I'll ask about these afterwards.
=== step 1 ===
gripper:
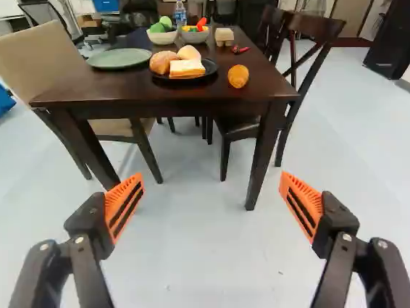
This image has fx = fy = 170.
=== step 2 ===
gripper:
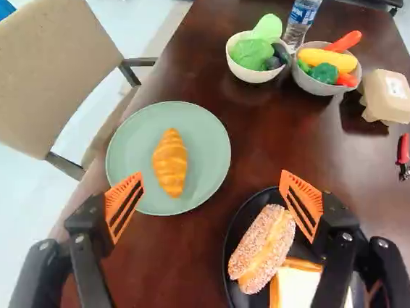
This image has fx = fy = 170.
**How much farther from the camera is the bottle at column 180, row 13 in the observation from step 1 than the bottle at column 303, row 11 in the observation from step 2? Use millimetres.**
485 mm.

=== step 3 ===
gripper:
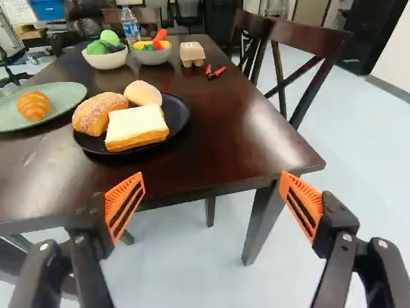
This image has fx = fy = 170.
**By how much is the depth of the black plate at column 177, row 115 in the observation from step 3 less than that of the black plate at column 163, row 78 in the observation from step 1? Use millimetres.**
137 mm.

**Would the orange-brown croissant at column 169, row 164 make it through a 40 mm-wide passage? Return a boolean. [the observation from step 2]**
False

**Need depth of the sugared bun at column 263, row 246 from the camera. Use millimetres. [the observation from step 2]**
252 mm.

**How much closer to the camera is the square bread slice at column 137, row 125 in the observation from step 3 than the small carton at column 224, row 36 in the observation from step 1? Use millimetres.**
564 mm.

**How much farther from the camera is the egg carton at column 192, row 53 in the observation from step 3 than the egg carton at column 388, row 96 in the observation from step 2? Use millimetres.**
288 mm.

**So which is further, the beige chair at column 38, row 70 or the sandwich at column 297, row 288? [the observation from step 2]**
The beige chair.

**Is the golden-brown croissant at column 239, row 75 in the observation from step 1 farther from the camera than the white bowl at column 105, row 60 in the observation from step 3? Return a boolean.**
False

